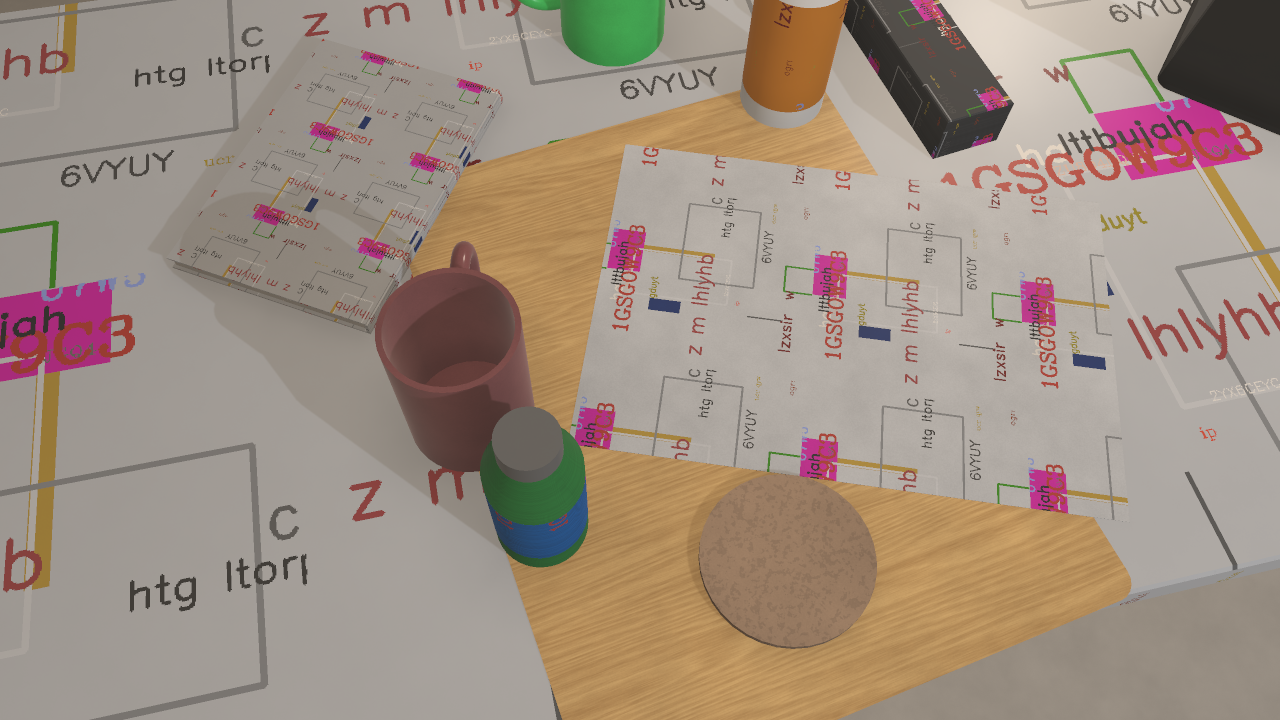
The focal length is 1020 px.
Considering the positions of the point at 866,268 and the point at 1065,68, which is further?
the point at 1065,68

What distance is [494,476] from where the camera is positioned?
17.64 inches

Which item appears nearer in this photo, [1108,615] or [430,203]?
[430,203]

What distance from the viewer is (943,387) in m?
0.569

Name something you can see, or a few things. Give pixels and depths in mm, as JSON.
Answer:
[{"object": "coaster", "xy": [787, 561], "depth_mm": 515}, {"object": "book", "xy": [339, 185], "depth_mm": 616}]

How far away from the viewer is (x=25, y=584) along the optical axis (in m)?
0.505

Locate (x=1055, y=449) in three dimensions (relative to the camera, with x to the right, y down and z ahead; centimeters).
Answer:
(22.4, 4.8, 55.2)

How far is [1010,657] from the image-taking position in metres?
1.121

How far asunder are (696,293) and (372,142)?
223mm

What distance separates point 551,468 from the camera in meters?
0.436

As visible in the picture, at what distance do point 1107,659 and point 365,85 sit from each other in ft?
3.192

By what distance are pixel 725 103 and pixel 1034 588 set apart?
35.1 centimetres

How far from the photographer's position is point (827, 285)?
0.600 m

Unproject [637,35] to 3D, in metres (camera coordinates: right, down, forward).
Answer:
(-0.002, -0.210, 0.663)

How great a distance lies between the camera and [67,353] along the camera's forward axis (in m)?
0.568

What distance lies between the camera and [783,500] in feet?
1.741

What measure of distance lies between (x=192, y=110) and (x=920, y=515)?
1.674 ft

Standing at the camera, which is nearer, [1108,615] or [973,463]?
[973,463]
